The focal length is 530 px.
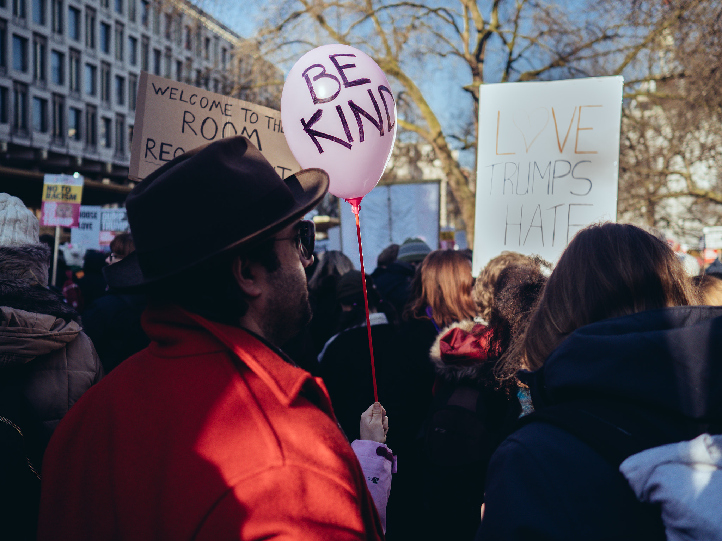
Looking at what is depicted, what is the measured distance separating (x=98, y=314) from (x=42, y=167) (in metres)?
26.6

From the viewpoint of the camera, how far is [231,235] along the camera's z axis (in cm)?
113

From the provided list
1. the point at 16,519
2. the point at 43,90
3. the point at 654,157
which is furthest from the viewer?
the point at 43,90

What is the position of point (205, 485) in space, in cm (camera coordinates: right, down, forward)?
(-27, 37, 91)

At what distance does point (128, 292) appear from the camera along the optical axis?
119 centimetres

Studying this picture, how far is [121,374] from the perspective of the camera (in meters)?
1.17

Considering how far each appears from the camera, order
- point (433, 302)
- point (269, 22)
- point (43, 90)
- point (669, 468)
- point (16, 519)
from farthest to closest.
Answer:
point (43, 90), point (269, 22), point (433, 302), point (16, 519), point (669, 468)

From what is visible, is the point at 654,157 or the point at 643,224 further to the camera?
the point at 654,157

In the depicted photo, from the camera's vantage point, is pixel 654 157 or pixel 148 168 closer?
pixel 148 168

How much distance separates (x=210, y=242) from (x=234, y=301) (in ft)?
0.46

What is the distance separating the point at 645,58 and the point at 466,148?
4910 millimetres

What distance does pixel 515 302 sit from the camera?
2.24 metres

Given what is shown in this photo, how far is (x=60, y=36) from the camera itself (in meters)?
34.0

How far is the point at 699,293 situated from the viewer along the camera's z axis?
70.0 inches

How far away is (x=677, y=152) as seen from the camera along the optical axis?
14633 mm

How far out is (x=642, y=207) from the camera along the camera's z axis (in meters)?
16.2

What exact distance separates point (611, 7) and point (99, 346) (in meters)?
7.13

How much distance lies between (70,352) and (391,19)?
11.3 meters

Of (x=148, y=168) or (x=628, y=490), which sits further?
(x=148, y=168)

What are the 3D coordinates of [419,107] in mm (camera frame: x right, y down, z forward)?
(1361, -3794, 12445)

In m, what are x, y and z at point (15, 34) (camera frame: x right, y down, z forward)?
(-20.11, -13.75, 31.08)

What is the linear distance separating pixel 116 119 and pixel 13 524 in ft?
142

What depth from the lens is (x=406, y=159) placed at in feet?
54.9
